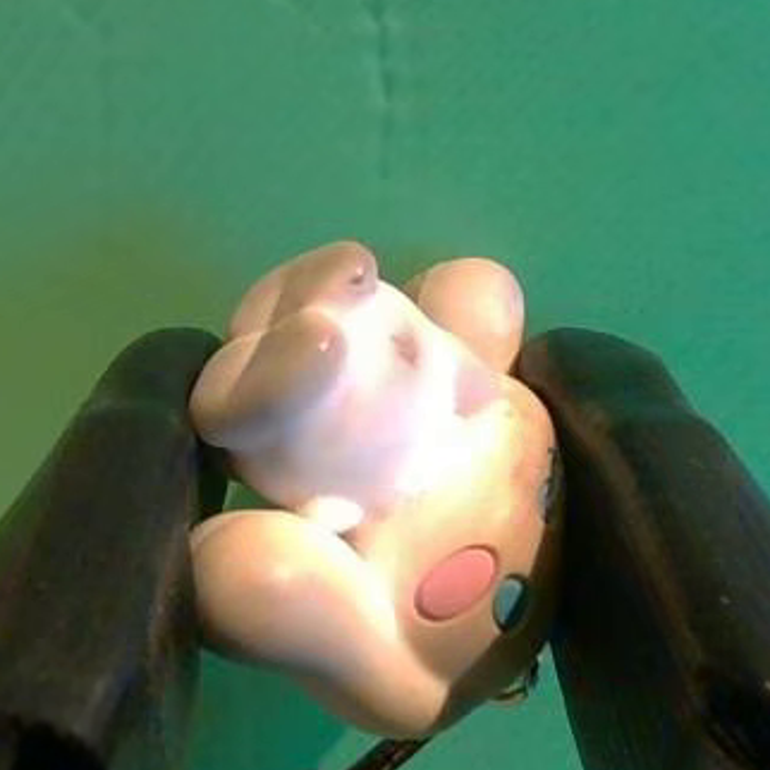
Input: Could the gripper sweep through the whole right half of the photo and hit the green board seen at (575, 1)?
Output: Yes
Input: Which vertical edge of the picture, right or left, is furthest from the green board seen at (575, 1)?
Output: Left
